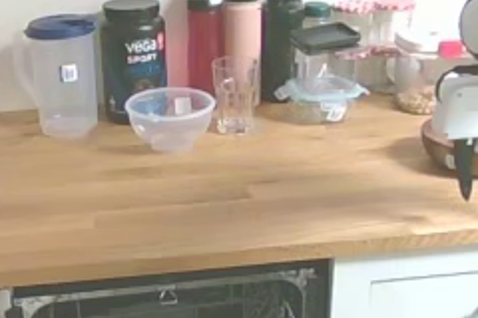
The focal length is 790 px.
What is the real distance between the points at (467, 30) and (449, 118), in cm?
16.2
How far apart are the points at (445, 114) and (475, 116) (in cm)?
4.0
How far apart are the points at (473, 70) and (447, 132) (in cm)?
8.5
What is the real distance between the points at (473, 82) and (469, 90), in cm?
1.3
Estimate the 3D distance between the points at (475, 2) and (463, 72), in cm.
15.0
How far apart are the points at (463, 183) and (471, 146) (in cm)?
6.3
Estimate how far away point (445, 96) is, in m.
1.013
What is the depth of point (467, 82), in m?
1.007
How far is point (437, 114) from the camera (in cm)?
103.0
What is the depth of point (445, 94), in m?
1.014
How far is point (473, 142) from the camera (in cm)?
104.0
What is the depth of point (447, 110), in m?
1.012
